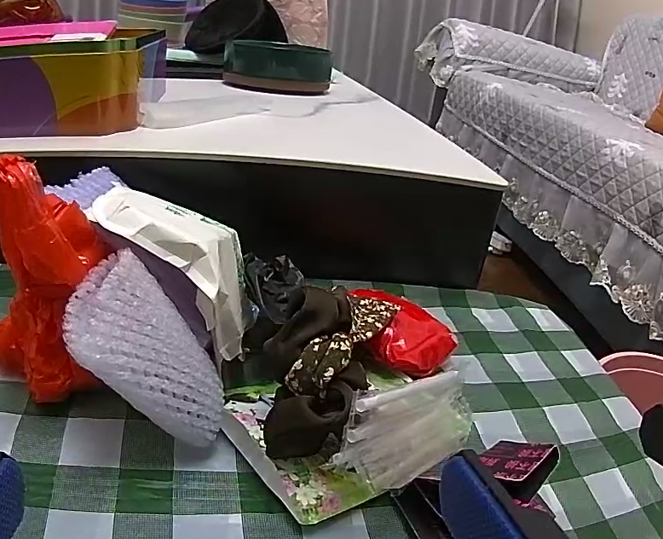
(1) From where this photo was taken, how far away is the spot at pixel (542, 131) in inches? A rough figure will do.
Solution: The depth is 46 inches.
(2) Do you think the spot at pixel (395, 231) or the spot at pixel (282, 293) is closer to the camera?
Solution: The spot at pixel (282, 293) is the nearer one.
(3) How far away does the spot at pixel (272, 520) sit from the point where this was shot in inches? A rough figure will do.
Solution: About 9 inches from the camera.
(4) Where along the depth axis is the spot at pixel (77, 473), counting from the camera in inches? A rough figure will do.
Solution: 8 inches from the camera.
(5) Can you tell me whether the spot at pixel (584, 90) or the spot at pixel (423, 95) is closer to the camera?
Solution: It's the spot at pixel (584, 90).
(6) How far does the spot at pixel (272, 520) sit from the spot at pixel (542, 131) in inches? A rough figure will do.
Solution: Looks like 46 inches.
